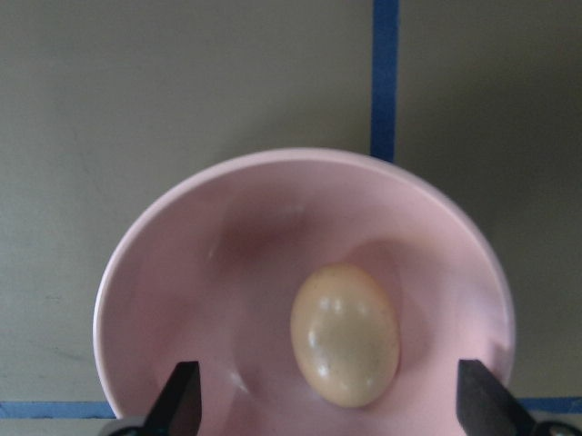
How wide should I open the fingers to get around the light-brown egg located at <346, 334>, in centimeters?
Something like 4.2 centimeters.
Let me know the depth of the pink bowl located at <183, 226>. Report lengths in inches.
I'd say 5.6 inches.
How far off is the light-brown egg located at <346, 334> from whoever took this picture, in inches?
6.2 inches.
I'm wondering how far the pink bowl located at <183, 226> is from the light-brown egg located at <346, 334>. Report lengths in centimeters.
My estimate is 7.2 centimeters.
